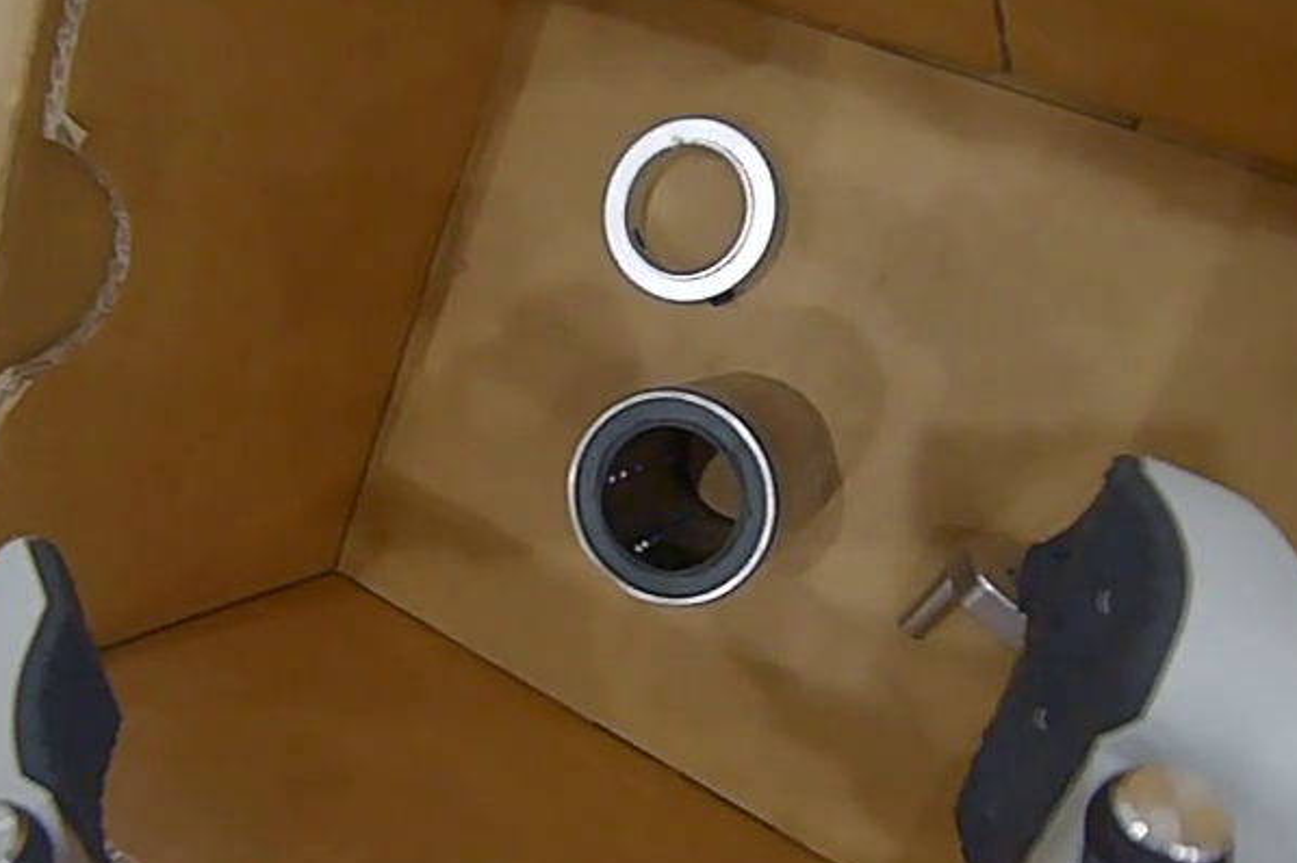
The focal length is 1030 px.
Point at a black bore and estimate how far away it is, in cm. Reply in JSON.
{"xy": [673, 499], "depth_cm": 27.2}
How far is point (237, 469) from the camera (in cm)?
29.2
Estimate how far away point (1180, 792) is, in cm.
7.1
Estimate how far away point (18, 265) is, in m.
0.206
